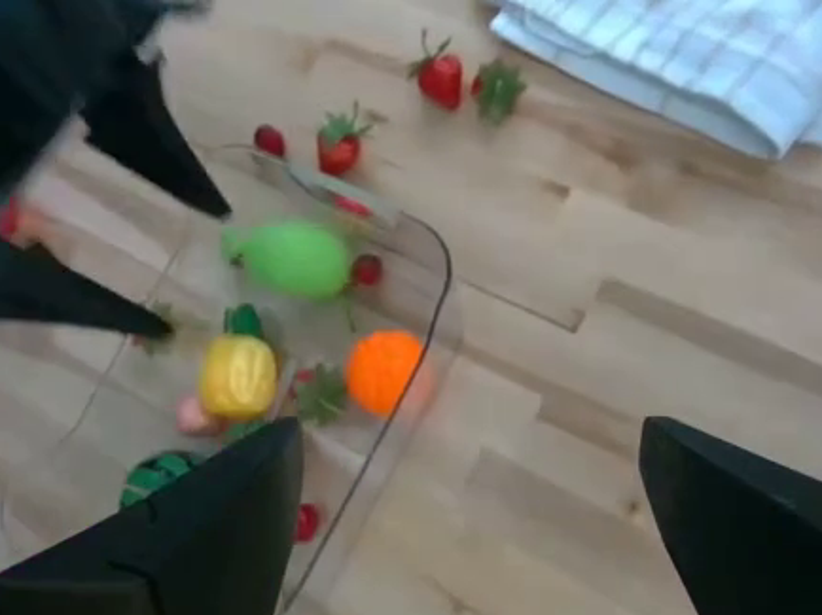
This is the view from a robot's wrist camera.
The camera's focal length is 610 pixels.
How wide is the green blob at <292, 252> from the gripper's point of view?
4.3 cm.
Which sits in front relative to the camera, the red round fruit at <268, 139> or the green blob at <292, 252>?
The green blob.
